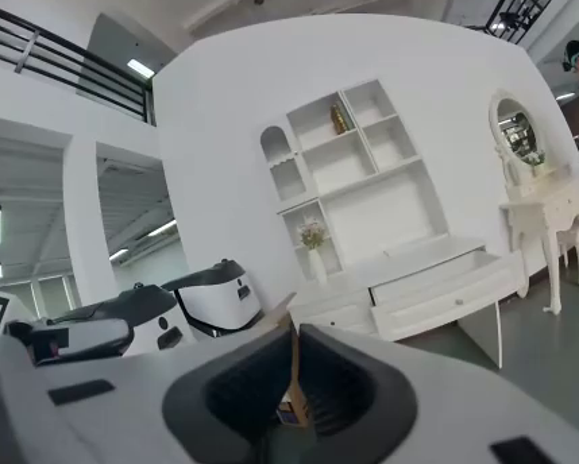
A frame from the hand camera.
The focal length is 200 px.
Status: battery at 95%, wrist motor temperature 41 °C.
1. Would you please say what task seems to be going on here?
The gripper seems to be holding a thin brown item near a white desk with an open drawer.
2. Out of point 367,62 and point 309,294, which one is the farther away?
point 367,62
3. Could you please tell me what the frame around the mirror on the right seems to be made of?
White-painted wood
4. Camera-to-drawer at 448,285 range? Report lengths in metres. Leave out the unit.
0.60
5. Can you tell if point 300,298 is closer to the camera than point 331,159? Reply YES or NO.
YES
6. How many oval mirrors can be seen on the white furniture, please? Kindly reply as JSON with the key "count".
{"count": 1}
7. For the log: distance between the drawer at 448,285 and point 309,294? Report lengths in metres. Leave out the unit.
0.68
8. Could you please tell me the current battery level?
95%
